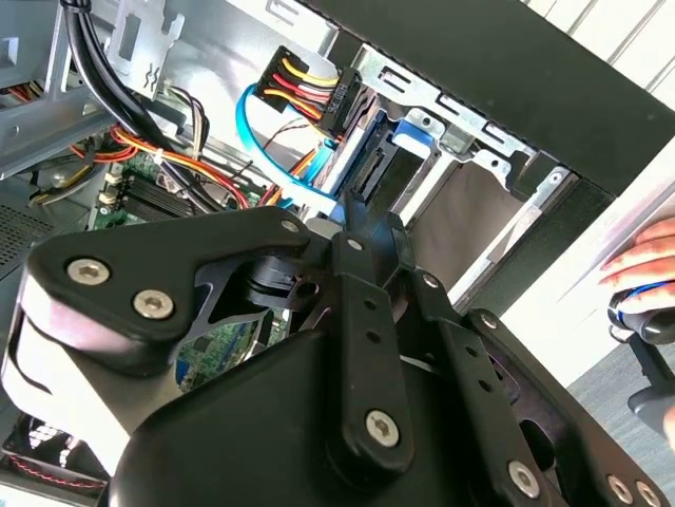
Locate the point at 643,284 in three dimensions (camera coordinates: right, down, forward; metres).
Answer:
(0.261, 0.028, 0.351)

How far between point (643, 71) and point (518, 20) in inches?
9.56

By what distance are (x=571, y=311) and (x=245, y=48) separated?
38.3 cm

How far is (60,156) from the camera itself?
32.1 cm

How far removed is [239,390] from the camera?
68 mm

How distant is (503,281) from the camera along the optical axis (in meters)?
0.193

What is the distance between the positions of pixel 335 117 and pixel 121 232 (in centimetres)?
9.5

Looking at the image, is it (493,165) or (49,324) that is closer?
(49,324)

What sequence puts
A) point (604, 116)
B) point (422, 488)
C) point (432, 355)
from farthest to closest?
point (604, 116)
point (432, 355)
point (422, 488)

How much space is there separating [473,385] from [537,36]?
12.3 cm

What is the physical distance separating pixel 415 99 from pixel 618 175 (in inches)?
3.42

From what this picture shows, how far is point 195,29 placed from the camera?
0.300m

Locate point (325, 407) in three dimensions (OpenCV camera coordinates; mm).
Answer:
(-2, 27, 72)

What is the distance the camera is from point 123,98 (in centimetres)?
22.4

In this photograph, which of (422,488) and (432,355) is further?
(432,355)

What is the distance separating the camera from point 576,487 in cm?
8.1

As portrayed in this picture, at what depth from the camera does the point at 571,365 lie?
1.478ft

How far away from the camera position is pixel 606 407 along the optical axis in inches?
67.34

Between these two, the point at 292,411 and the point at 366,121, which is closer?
the point at 292,411

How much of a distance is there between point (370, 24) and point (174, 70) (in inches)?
8.95

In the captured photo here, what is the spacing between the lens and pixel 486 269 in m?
0.196

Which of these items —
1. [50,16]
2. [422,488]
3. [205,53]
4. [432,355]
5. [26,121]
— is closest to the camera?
[422,488]

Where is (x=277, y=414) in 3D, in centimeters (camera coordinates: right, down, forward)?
(-0.9, 2.6, 6.7)
